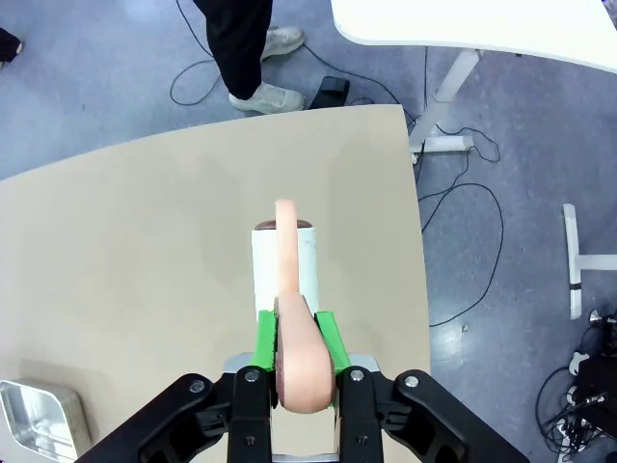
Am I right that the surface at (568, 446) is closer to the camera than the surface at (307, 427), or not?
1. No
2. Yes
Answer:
1.
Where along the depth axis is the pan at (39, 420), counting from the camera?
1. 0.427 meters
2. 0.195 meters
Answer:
1.
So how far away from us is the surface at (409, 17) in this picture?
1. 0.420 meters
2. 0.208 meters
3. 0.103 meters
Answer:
1.
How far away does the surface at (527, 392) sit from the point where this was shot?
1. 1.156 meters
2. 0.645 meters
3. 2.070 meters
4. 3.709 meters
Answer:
1.
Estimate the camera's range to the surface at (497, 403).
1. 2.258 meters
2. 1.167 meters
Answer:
2.
